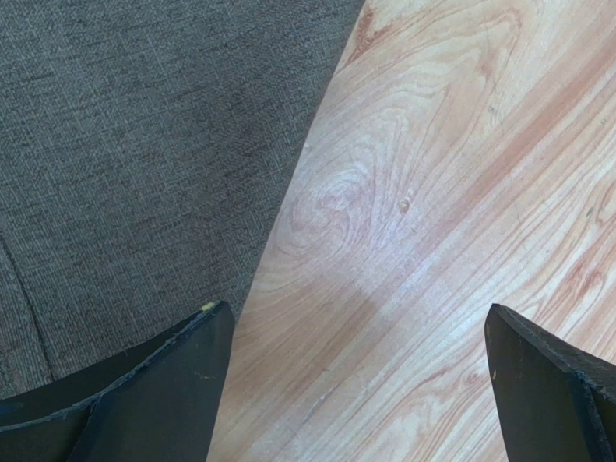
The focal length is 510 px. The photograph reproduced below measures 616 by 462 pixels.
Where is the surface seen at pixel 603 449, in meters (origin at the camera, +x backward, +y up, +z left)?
(-0.072, -0.034, -0.046)

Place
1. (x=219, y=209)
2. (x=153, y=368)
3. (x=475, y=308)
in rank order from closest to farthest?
(x=153, y=368), (x=219, y=209), (x=475, y=308)

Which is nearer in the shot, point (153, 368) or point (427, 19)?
point (153, 368)

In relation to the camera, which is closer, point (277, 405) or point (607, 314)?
point (277, 405)

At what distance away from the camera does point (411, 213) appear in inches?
7.83

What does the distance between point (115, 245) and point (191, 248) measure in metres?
0.024

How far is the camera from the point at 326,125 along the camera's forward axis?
0.635ft

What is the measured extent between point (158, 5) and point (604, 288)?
215 millimetres

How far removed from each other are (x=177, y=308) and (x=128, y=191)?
1.68 inches

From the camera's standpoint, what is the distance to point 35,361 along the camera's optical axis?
0.167 metres

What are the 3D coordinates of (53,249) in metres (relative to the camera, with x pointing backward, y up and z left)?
(-0.172, -0.006, 0.081)

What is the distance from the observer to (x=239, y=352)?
7.25 inches

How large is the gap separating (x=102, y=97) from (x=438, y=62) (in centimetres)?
12.6

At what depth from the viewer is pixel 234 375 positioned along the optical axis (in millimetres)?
183

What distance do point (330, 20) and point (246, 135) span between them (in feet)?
0.175

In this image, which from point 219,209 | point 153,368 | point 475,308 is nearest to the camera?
point 153,368

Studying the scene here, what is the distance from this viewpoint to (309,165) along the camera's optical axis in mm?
192

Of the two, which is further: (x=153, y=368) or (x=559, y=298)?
(x=559, y=298)

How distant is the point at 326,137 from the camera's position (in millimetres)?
193

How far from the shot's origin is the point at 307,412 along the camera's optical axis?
188 mm

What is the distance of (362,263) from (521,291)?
73mm

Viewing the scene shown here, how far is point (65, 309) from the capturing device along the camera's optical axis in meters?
0.171

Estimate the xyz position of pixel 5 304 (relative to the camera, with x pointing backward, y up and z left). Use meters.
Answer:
(-0.168, -0.023, 0.095)
